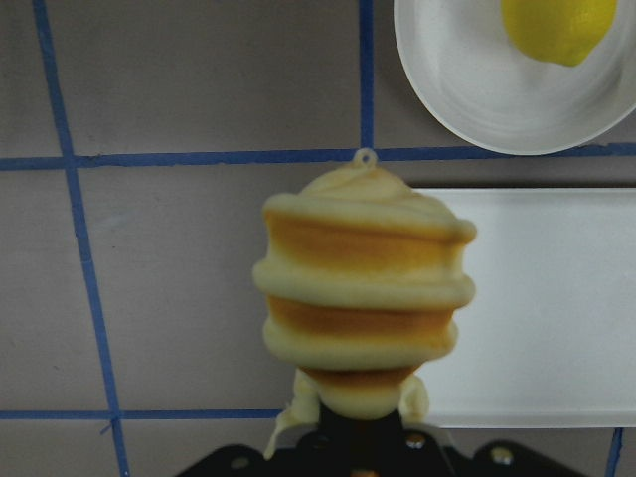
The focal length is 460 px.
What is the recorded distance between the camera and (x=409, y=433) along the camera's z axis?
115 millimetres

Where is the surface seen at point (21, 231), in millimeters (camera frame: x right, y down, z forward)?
(-251, -6, 388)

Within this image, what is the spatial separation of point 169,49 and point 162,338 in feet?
0.80

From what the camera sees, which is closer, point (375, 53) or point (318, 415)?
point (318, 415)

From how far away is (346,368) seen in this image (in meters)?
0.13

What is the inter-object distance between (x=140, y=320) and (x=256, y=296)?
0.352ft

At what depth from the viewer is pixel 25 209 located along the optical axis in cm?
38.2

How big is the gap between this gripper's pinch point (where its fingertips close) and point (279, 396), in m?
0.29

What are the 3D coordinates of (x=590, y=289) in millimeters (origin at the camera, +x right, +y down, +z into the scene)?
(231, 44, 393)

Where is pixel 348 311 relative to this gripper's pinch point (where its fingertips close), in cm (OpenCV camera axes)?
(-0.4, -3.8, -3.5)

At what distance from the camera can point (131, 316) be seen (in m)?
0.41

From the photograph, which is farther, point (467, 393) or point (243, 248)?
point (467, 393)

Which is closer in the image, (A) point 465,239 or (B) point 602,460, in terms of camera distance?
(A) point 465,239

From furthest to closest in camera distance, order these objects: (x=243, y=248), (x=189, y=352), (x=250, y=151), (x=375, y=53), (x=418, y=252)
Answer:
1. (x=189, y=352)
2. (x=243, y=248)
3. (x=250, y=151)
4. (x=375, y=53)
5. (x=418, y=252)

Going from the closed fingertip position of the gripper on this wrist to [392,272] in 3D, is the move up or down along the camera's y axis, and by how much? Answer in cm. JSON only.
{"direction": "up", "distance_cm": 4.8}

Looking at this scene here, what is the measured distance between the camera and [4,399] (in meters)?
0.44

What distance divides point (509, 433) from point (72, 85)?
19.13 inches

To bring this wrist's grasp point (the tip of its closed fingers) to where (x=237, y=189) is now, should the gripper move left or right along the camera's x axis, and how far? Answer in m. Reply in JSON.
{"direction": "left", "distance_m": 0.079}

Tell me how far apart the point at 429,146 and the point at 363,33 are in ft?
0.32

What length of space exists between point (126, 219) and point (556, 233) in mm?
355

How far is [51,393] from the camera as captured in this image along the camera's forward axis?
0.43m

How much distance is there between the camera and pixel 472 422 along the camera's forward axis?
1.414 feet

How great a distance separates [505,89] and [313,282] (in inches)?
11.36

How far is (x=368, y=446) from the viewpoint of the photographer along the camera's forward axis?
127mm

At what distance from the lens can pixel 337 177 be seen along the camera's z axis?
0.437 feet

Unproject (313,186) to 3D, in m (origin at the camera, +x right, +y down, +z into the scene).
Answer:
(-0.002, -0.015, 0.132)

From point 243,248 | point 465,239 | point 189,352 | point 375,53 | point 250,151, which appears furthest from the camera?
point 189,352
